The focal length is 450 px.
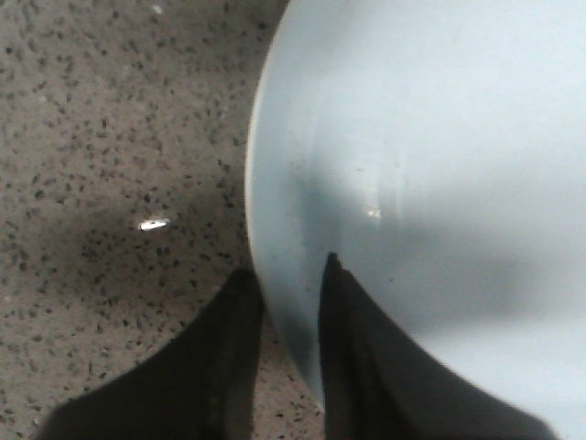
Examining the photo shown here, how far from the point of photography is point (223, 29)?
0.119 meters

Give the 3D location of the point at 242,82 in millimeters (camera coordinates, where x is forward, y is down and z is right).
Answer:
(121, -32, -14)

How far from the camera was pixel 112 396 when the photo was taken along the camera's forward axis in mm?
63

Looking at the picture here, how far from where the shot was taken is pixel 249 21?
4.68 inches

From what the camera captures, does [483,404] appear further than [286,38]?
No

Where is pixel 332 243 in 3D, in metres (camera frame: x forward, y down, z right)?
(0.126, 0.012, 0.011)

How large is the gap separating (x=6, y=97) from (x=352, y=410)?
0.117m

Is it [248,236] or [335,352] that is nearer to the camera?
[335,352]

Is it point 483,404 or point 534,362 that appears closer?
point 483,404

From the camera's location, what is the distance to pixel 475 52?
120mm

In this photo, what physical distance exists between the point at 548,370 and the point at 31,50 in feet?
0.558

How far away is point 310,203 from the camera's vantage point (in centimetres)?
12.4

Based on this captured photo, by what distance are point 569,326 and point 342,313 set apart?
7.8 cm

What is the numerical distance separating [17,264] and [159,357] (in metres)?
0.077

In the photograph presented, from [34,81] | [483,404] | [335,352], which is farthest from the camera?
[34,81]

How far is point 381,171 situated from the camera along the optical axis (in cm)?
12.4

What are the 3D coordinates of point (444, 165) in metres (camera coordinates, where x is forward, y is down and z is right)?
(0.125, -0.009, 0.042)

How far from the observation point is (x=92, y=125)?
0.123 m

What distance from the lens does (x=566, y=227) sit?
0.414 feet

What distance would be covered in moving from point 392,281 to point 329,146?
0.043m

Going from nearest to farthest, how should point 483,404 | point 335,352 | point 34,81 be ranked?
point 483,404 → point 335,352 → point 34,81

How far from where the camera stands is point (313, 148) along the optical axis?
0.122m
